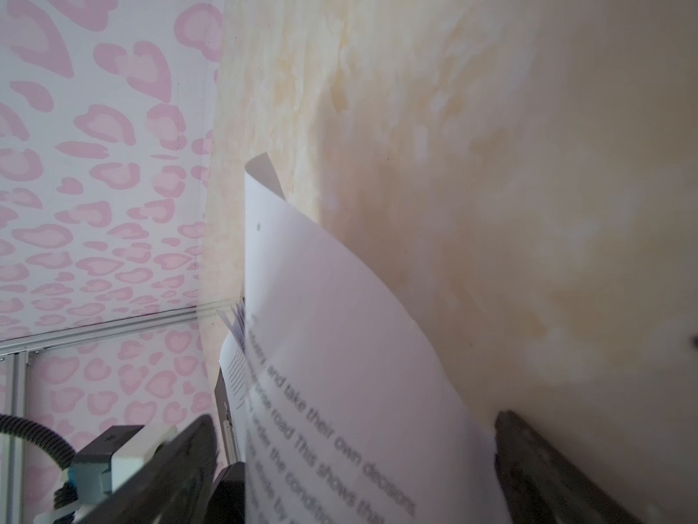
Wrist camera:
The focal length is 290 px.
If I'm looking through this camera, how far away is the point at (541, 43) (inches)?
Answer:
2.9 inches
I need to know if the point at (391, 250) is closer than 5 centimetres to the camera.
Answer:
no
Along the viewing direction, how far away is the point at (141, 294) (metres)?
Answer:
0.771 metres
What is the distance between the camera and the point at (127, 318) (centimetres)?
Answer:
84.6 centimetres
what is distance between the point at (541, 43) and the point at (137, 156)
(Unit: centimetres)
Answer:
53.8 centimetres
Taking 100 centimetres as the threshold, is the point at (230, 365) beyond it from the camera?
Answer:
no
